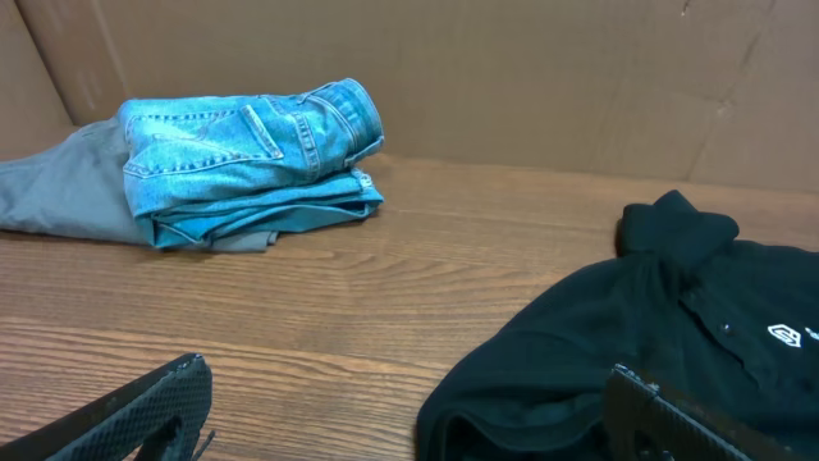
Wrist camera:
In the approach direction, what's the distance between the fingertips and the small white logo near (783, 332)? ~19.4 centimeters
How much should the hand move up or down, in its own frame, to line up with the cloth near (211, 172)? 4.1 centimeters down
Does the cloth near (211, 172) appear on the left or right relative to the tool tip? left
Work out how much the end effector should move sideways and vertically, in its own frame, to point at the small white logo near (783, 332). 30.3 centimeters right and 14.8 centimeters down
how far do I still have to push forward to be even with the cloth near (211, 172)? ~27.9 centimeters
